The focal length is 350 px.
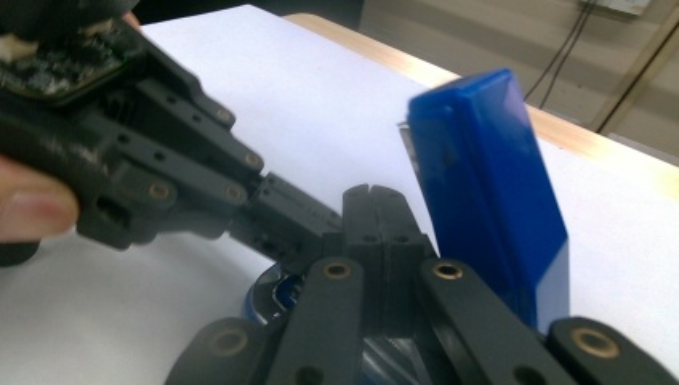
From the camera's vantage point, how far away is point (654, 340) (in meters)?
0.159

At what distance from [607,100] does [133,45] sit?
1.419 metres

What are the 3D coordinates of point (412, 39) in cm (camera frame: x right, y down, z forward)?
(30.0, -62.3, 141.8)

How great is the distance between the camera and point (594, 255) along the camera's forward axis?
0.633ft

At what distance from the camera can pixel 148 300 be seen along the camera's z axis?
15.0 centimetres

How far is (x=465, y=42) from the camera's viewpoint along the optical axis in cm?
130.1

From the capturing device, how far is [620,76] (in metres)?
1.089

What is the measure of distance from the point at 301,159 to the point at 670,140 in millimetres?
1388

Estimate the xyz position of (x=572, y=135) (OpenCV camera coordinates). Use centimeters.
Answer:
(22.4, -5.4, 33.1)

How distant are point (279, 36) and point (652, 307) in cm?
38.0

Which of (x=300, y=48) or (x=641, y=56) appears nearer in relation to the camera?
(x=300, y=48)

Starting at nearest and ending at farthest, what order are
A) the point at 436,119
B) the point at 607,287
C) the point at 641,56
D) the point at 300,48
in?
the point at 436,119, the point at 607,287, the point at 300,48, the point at 641,56

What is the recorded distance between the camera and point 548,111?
125.0 cm

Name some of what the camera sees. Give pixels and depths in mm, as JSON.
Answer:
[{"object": "blue stapler", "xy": [489, 199], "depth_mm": 68}]

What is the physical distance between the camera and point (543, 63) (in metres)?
1.184

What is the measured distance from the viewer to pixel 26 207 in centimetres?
7.9

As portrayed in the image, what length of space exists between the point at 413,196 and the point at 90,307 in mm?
172

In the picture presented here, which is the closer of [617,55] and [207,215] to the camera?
[207,215]
